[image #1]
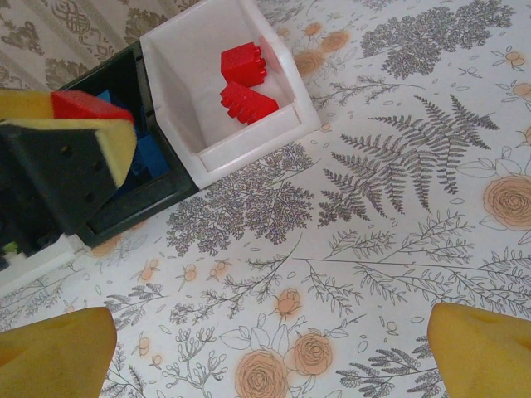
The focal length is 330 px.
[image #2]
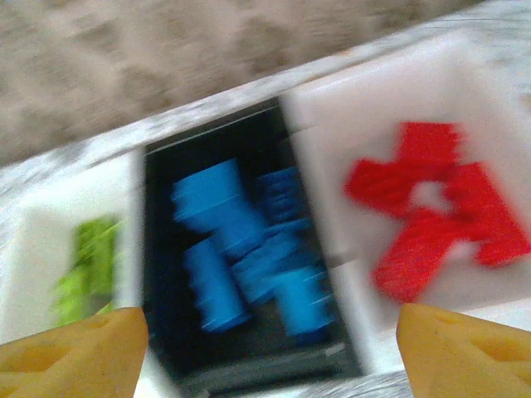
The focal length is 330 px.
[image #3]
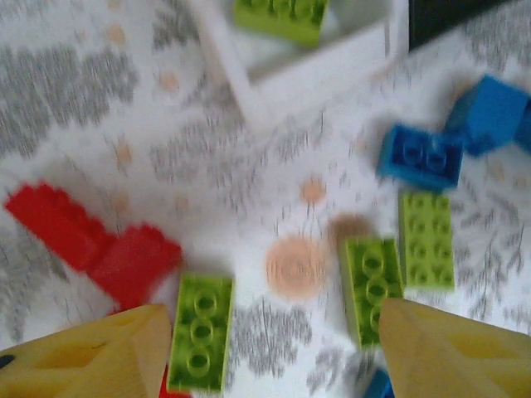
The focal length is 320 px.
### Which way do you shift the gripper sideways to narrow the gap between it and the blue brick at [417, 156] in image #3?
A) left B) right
B)

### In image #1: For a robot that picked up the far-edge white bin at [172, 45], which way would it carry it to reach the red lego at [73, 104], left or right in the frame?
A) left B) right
A)

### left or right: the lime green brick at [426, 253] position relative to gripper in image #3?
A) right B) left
A)

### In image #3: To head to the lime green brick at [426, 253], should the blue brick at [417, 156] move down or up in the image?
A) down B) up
A)

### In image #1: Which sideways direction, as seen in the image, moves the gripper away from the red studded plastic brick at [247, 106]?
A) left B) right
B)

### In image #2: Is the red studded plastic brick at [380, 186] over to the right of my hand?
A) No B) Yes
B)

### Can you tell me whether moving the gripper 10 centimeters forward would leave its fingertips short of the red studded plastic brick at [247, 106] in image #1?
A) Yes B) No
A)

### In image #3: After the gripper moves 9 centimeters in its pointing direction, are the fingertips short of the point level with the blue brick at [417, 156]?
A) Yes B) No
A)

